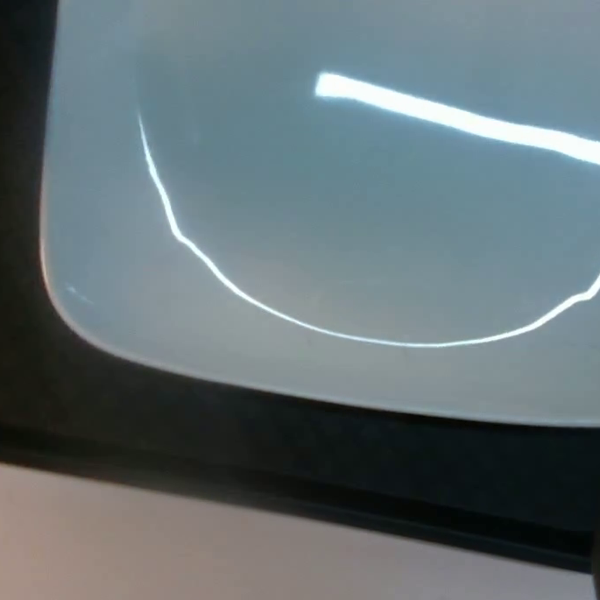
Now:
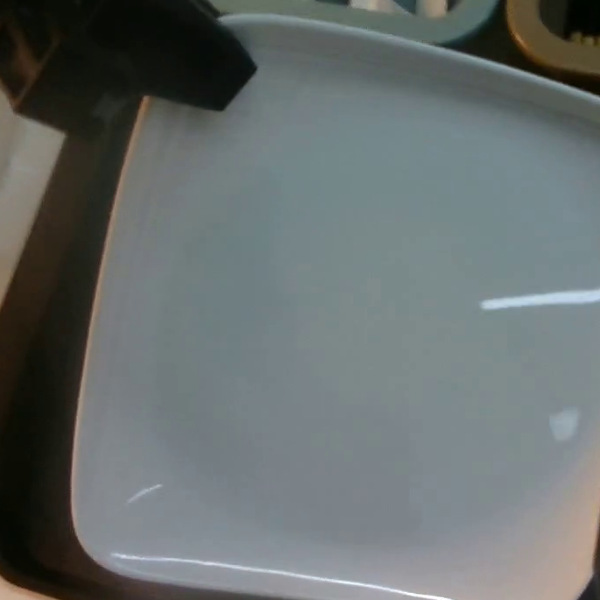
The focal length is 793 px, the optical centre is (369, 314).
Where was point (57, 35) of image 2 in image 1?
out of view
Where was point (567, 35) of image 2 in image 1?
out of view
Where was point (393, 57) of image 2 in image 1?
out of view
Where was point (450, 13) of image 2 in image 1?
out of view
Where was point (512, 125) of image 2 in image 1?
out of view
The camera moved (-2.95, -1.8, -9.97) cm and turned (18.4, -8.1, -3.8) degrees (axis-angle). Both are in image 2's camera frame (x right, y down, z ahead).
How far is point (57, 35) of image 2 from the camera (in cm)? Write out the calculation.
Same point in image 1: out of view, so can't triangulate
Depth by eye ≈ 20.8 cm
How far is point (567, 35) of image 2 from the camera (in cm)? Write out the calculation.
Same point in image 1: out of view, so can't triangulate
Depth by eye ≈ 43.2 cm
